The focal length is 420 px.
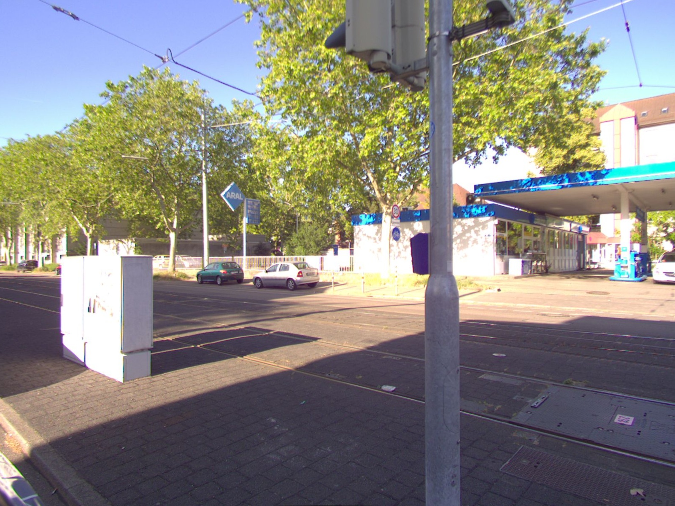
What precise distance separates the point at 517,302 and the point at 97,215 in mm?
41258

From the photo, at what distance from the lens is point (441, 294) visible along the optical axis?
17523 millimetres

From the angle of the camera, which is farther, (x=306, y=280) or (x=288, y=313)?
(x=306, y=280)

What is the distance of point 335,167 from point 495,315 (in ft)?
38.3

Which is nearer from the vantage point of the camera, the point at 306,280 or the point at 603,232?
the point at 306,280

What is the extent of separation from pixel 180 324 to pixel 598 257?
169 feet

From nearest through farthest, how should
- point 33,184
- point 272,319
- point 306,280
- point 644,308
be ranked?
point 272,319, point 644,308, point 306,280, point 33,184

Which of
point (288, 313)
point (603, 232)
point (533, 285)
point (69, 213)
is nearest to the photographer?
point (288, 313)

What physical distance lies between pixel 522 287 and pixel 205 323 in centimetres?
1461

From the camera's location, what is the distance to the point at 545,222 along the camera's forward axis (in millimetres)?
29812

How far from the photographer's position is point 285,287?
70.4 feet

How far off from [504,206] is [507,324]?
16847 mm

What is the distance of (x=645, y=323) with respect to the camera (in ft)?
30.1

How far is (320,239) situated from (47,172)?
2542cm

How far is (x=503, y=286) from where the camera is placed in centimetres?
1906

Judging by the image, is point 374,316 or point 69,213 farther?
point 69,213

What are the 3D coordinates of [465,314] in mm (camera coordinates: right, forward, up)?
(3192, 10520, -1495)

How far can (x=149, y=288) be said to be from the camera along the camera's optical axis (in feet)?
15.7

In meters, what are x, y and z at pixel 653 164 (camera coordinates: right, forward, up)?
(13.50, 18.26, 3.68)

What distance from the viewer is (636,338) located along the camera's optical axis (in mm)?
7010

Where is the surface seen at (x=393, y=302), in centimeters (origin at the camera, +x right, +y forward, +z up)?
(200, 1513, -172)

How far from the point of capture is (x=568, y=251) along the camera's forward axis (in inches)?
1419

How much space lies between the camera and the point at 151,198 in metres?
34.3
